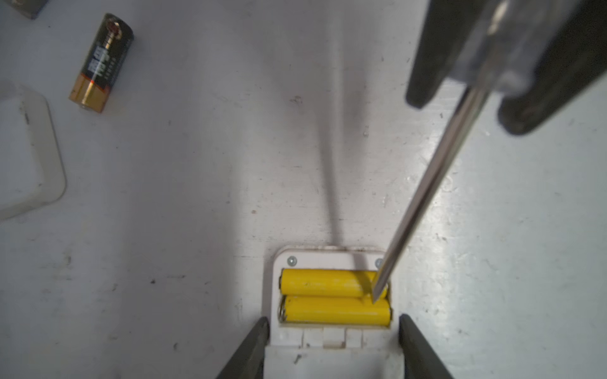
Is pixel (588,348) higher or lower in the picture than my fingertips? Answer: Lower.
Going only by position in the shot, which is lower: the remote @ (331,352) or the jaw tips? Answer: The remote @ (331,352).
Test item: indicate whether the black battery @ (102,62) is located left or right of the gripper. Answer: left
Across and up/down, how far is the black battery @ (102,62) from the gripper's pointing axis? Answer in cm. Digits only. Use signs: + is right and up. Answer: [-10.4, 9.9]
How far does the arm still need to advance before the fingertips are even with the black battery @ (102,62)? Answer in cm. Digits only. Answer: 5.9
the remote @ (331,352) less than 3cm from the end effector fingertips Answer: Yes.
